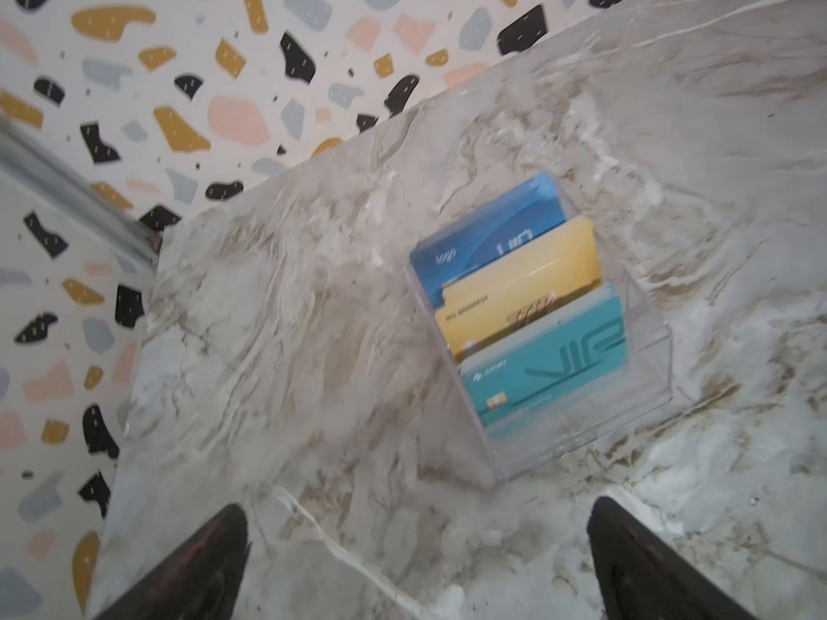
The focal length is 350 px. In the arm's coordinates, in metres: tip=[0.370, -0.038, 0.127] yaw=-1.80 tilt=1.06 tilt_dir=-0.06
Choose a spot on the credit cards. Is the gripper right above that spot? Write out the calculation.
Credit cards: at (544, 355)
Where the gripper would land: (479, 539)
Offset right in the image: about 0.048 m
Offset up in the image: about 0.073 m
Image right, in the arm's axes = (cos(yaw), sin(yaw)) = (cos(-1.80), sin(-1.80)) = (-0.227, -0.974)
Image up, in the arm's axes = (-sin(yaw), cos(yaw)) = (0.974, -0.227)
Move = offset right * image right + offset up * image up = 0.048 * (-0.227, -0.974) + 0.073 * (0.974, -0.227) = (0.060, -0.063) m
New position = tip + move = (0.370, -0.038) + (0.060, -0.063) = (0.430, -0.101) m
Length of the move = sqrt(0.060^2 + (-0.063)^2) = 0.087 m
Lined up (within 0.02 m)? 0.087 >= 0.02, so no
